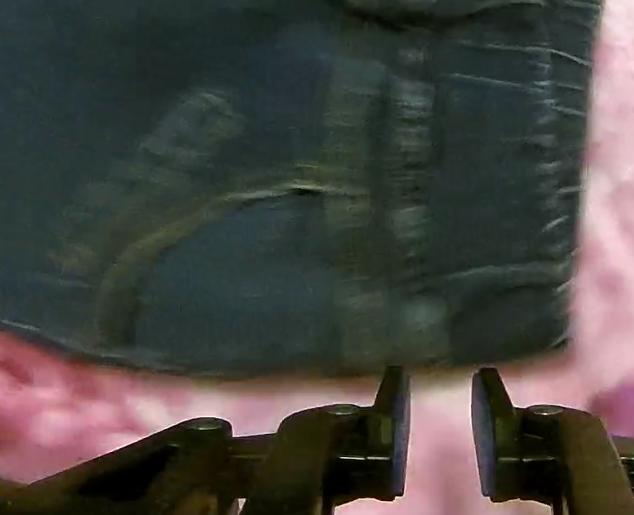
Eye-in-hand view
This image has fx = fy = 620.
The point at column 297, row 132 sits 25.4 centimetres from the camera.
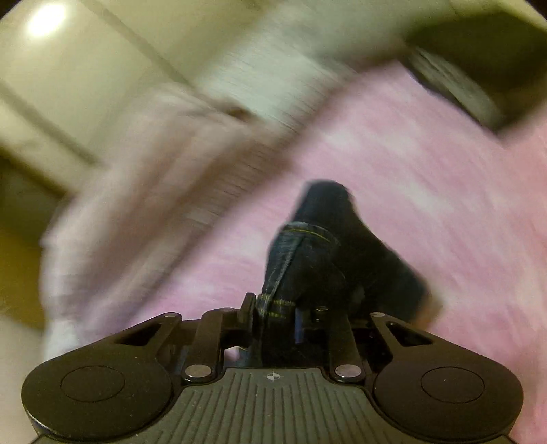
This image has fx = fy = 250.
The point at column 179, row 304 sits 47.3 centimetres from the camera.
